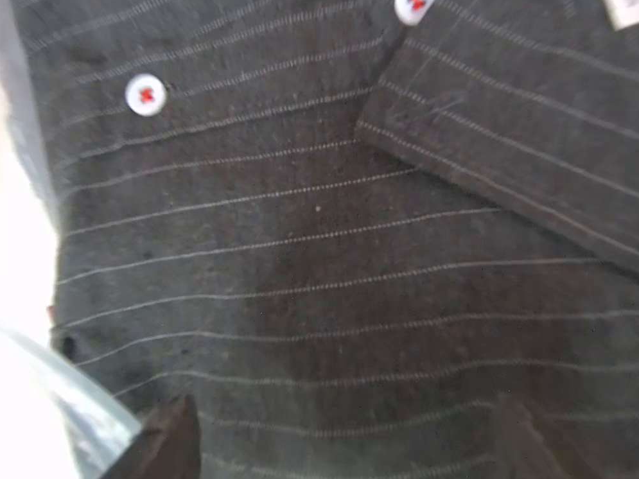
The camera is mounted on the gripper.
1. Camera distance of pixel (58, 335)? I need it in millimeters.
around 151 mm
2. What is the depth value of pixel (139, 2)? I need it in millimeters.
around 139 mm
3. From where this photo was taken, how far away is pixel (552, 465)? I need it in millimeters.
around 78 mm
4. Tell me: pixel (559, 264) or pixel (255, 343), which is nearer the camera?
pixel (559, 264)
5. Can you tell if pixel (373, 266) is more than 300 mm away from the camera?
no
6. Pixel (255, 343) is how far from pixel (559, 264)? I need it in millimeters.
around 88 mm
